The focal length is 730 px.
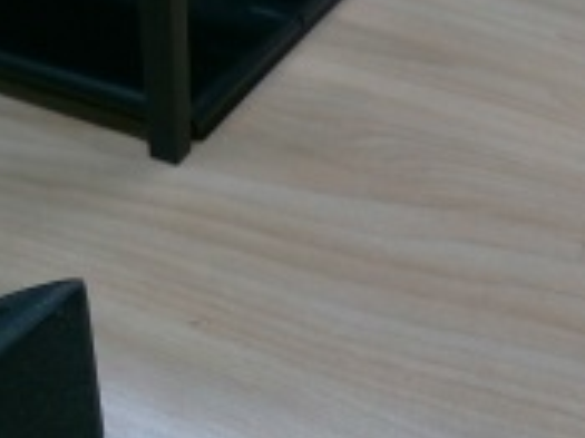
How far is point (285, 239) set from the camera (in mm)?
261

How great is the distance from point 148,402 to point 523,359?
114 mm

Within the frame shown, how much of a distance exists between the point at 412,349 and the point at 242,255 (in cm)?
6.8

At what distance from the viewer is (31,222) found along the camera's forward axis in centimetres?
26.0

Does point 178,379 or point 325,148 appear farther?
point 325,148

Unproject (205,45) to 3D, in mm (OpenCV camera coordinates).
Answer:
(-38, -79, 342)

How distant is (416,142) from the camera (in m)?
0.316

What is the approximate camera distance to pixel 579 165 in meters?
0.313

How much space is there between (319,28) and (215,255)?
0.615 ft

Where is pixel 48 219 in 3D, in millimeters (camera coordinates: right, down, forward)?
(-83, 0, 262)

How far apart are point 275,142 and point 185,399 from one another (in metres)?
0.134

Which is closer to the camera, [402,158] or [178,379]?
[178,379]

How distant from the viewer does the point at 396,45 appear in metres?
0.390

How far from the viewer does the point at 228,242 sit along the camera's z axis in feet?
0.847

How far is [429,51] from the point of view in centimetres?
38.7

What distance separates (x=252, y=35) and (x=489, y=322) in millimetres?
191

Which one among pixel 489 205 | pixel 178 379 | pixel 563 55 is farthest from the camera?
pixel 563 55

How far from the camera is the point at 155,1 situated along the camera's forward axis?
0.280m

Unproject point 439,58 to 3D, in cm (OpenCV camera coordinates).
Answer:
(7.8, -8.4, 38.1)

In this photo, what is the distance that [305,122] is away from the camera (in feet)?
1.057

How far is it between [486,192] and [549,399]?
10.5cm

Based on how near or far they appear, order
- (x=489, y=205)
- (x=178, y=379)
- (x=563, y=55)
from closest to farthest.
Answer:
(x=178, y=379) < (x=489, y=205) < (x=563, y=55)
